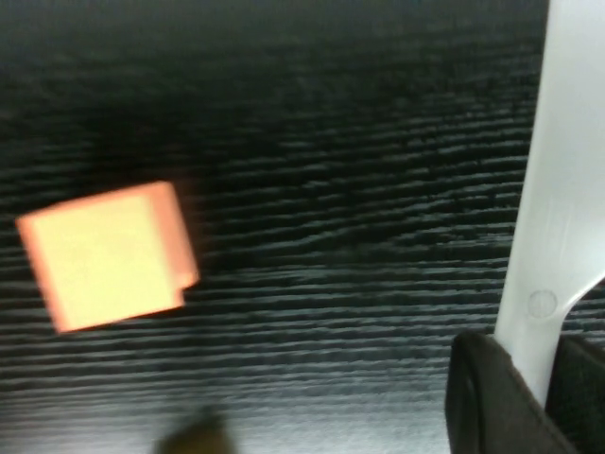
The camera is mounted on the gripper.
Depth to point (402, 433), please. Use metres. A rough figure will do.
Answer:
~0.23 m
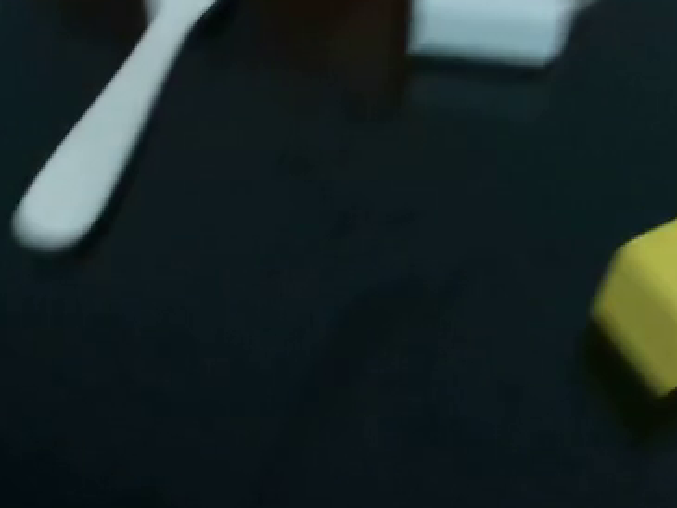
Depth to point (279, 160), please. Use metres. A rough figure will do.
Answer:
~0.38 m
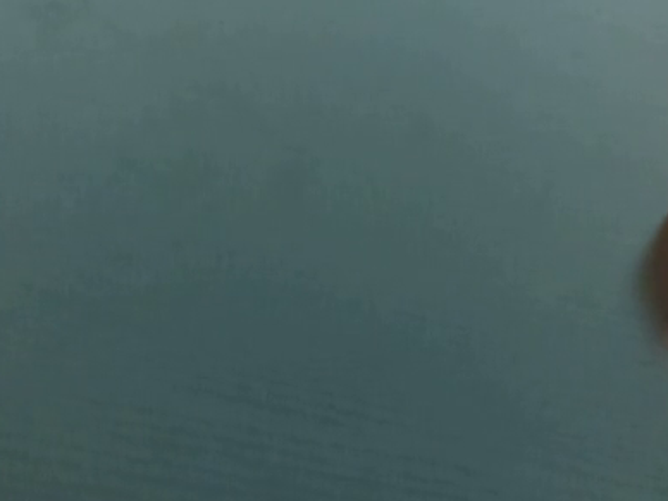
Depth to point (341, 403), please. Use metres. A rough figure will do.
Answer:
~0.28 m
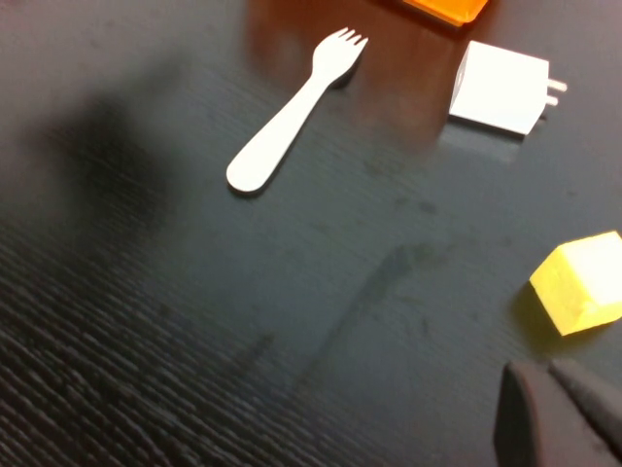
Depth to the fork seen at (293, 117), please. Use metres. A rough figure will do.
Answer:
~0.37 m
